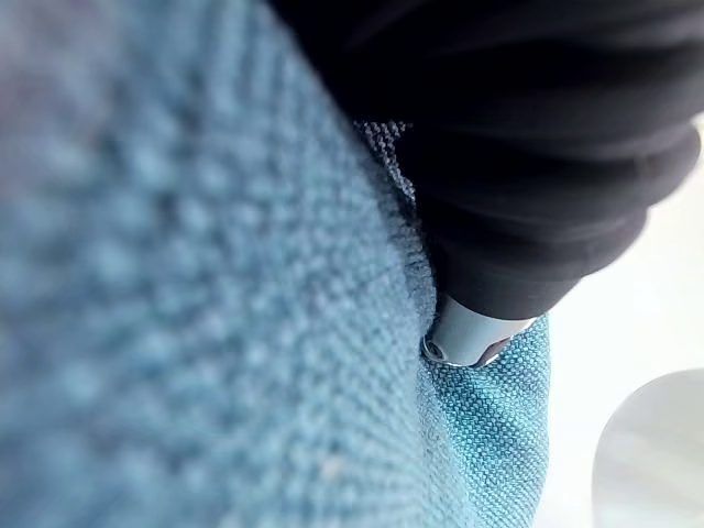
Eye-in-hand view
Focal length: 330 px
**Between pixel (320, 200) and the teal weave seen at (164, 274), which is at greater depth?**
Farther: pixel (320, 200)

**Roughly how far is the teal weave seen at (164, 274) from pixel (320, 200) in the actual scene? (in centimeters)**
Roughly 3.5 cm.

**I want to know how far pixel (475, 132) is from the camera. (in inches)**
Roughly 2.5 in from the viewpoint.

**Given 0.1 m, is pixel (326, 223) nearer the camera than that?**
Yes

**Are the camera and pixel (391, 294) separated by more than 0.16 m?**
No

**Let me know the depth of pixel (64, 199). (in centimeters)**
It's roughly 2.5 cm from the lens.

